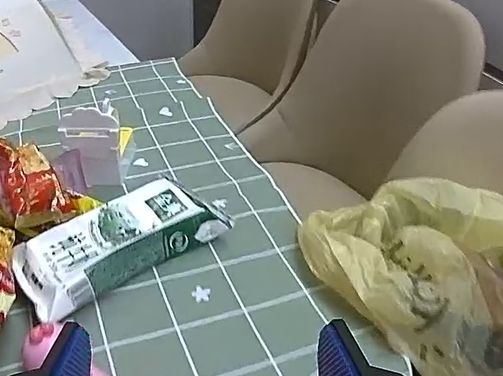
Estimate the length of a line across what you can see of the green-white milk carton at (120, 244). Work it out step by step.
Real span ≈ 6.1 cm
Opposite edges: (99, 206), (137, 275)
Span in pixels = sqrt((137 - 99)^2 + (275 - 206)^2) = 79 px
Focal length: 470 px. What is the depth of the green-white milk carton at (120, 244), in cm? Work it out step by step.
Depth = focal length * real span / span in pixels = 470 * 6.1 / 79 = 36.3 cm
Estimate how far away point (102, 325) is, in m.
0.316
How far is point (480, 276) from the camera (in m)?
0.267
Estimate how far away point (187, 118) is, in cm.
55.2
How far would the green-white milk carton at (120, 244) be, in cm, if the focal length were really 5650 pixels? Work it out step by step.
Depth = focal length * real span / span in pixels = 5650 * 6.1 / 79 = 436.3 cm
